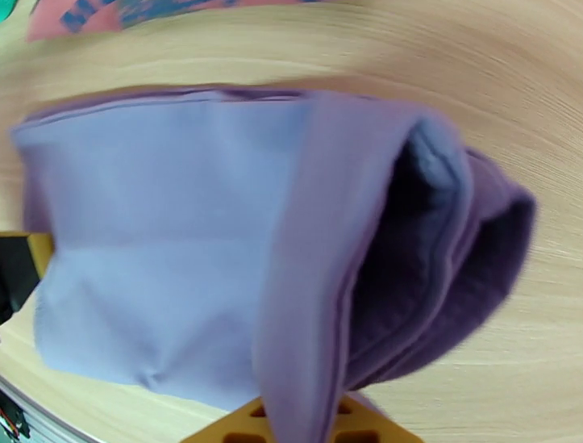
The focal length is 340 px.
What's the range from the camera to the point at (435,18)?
177 mm.

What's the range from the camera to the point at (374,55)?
187 mm.

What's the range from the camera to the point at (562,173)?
180 mm.

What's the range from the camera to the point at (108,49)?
205 mm.

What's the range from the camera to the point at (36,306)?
246 mm.

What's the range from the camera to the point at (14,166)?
231 mm.

